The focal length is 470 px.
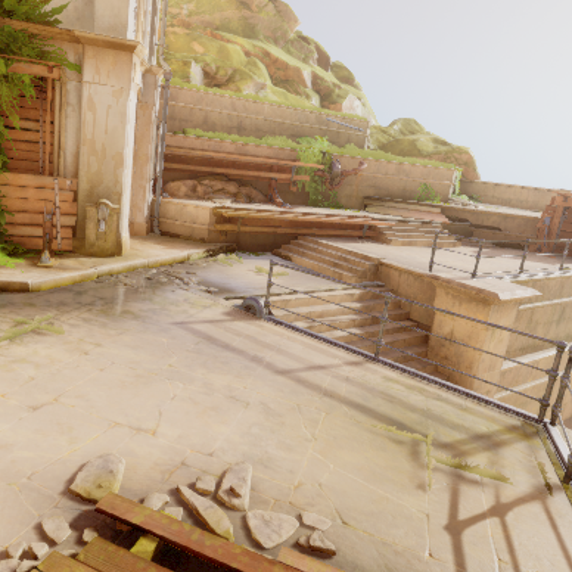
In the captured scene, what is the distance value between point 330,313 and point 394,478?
6002mm

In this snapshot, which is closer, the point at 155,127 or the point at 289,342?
the point at 289,342

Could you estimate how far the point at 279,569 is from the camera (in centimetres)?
312

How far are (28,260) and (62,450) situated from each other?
6157mm

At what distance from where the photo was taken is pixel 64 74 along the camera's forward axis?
893 cm

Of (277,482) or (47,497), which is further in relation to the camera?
(277,482)

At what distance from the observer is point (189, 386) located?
5.41 m

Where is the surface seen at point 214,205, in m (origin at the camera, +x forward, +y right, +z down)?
(13.49, -2.14, -2.38)

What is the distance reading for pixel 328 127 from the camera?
61.9 ft

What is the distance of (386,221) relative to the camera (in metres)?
16.0

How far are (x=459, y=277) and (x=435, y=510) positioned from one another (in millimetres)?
7123

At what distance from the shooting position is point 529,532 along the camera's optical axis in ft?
13.6

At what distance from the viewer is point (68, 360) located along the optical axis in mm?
5499

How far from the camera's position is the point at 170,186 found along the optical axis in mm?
14264

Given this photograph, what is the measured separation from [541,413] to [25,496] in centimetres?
554

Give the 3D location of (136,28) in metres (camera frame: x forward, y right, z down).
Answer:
(11.10, -3.77, -6.47)

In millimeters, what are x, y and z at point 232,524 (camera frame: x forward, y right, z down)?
(3557, -422, 1747)

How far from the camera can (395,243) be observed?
49.9 ft

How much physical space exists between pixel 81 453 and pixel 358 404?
313 cm

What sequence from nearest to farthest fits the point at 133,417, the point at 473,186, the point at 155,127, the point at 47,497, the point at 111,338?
the point at 47,497 < the point at 133,417 < the point at 111,338 < the point at 155,127 < the point at 473,186

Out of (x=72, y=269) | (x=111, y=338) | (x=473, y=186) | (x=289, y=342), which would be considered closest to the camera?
(x=111, y=338)

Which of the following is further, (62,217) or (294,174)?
(294,174)

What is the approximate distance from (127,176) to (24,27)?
3438mm
